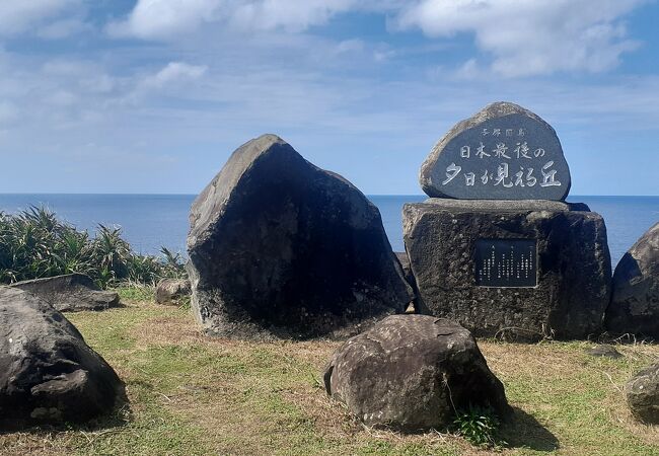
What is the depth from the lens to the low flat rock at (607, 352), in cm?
730.5
